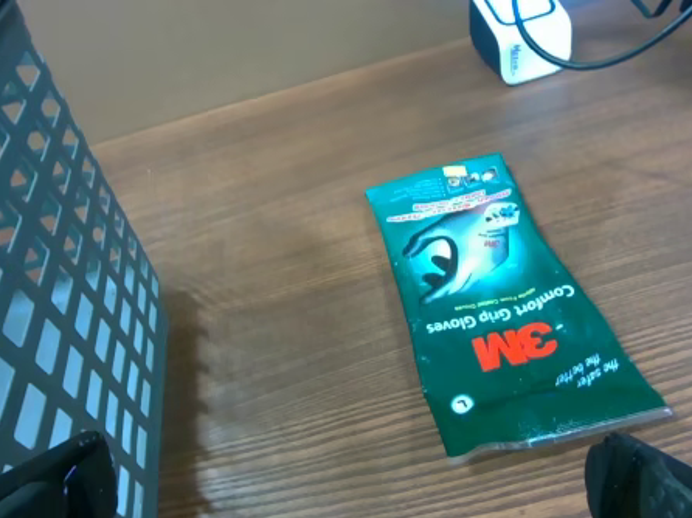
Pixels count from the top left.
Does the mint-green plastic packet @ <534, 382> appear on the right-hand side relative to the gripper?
Yes.
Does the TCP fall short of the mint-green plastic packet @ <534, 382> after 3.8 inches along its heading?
Yes.
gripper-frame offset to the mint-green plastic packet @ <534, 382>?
Right by 4.7 inches / down by 5.5 inches / forward by 8.1 inches.
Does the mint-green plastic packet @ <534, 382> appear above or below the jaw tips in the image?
Above.
